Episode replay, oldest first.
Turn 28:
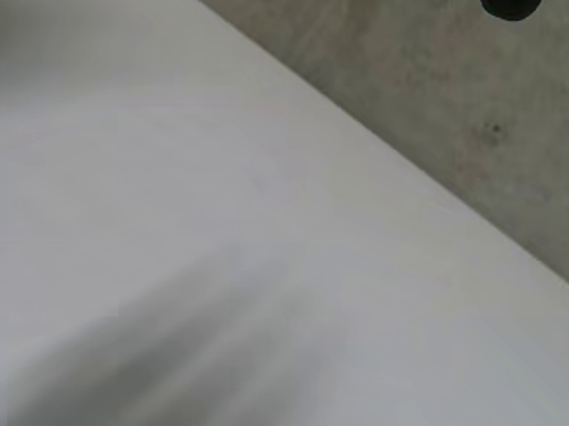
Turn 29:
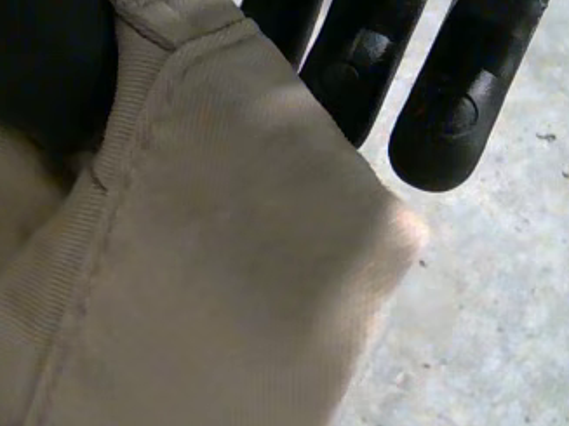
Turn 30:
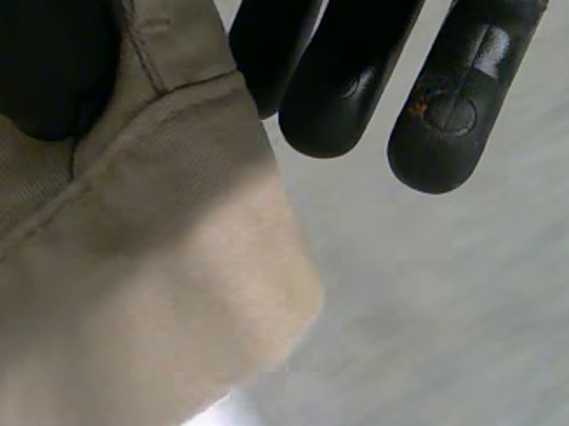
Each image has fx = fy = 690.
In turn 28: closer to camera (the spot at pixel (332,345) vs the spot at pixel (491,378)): the spot at pixel (332,345)
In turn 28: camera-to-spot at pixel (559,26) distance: 62 centimeters
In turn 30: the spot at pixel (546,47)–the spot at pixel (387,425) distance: 33 centimeters
